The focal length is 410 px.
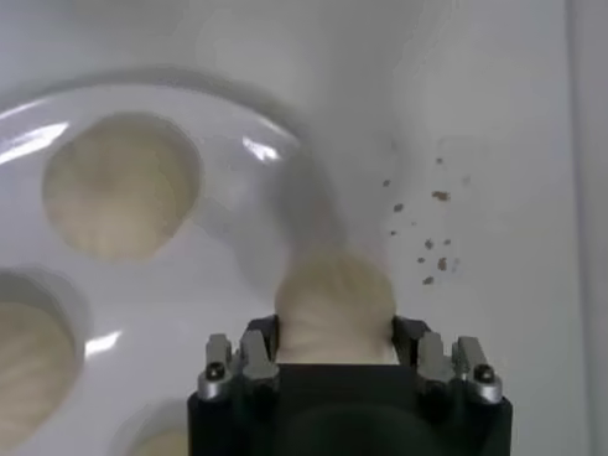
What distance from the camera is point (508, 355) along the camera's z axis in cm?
36.2

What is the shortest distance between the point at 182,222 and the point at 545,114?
34.9 cm

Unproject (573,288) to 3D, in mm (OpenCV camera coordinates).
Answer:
(258, 57, 376)

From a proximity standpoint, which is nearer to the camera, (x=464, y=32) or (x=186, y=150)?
(x=186, y=150)

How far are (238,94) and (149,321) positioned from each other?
7.09 inches

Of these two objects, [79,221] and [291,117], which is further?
[291,117]

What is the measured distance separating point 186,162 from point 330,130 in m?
0.118

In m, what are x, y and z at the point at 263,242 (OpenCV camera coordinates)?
(-0.031, 0.011, 0.312)

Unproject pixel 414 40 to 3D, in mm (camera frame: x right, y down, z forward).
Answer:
(98, -166, 355)

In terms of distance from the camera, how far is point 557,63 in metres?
0.386

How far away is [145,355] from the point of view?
0.938 ft

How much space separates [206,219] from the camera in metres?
0.301

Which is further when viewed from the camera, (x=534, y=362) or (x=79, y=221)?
(x=534, y=362)

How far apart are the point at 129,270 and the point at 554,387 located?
386mm

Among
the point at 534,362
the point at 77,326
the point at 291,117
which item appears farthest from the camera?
the point at 534,362

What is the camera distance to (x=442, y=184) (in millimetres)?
356

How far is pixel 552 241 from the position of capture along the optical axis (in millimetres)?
376

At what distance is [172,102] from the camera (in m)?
0.301

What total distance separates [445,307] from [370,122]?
0.173 meters

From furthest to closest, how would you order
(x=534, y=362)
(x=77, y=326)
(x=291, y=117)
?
(x=534, y=362), (x=291, y=117), (x=77, y=326)

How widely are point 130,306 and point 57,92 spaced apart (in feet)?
0.509

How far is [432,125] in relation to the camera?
35.6 centimetres

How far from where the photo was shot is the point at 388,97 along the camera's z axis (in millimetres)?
347
